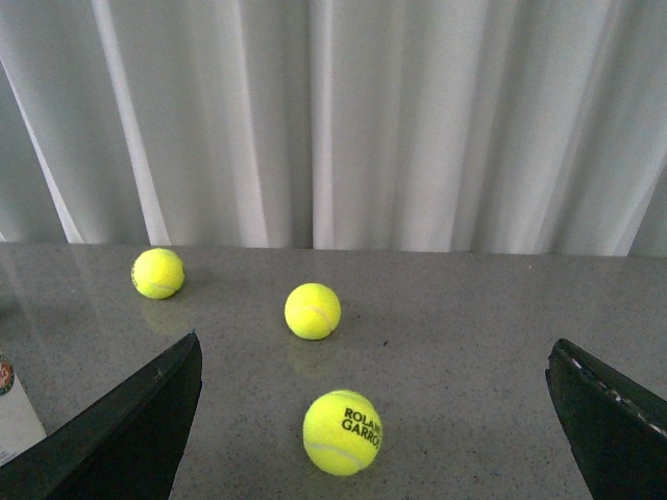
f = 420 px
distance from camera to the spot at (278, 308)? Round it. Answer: Roughly 56 centimeters.
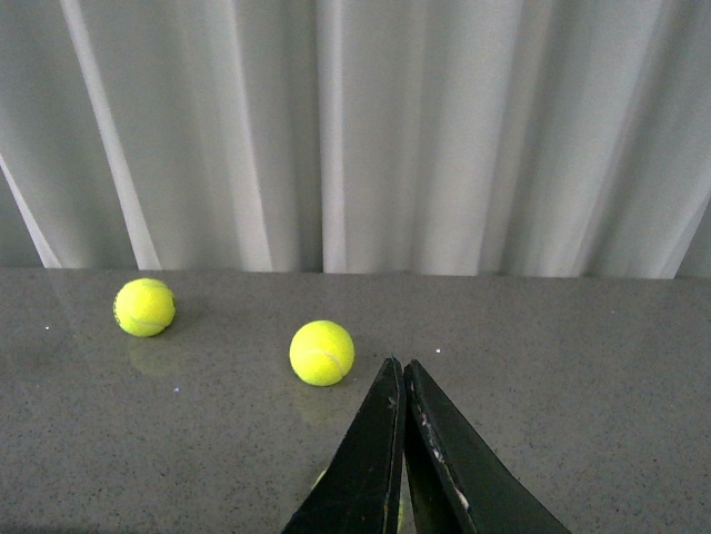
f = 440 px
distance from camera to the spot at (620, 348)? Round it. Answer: Roughly 54 centimeters.
